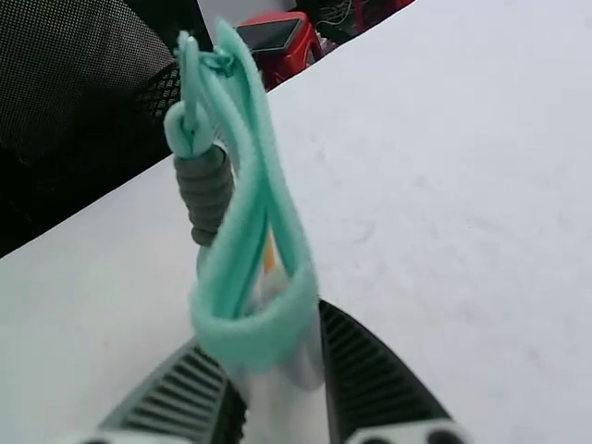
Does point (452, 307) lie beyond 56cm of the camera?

no

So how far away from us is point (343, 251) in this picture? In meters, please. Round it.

0.28m

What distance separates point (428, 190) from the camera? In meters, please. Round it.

0.29m

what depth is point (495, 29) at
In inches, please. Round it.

14in

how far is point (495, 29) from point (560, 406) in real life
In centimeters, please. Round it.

29cm

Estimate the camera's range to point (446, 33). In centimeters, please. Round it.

36cm

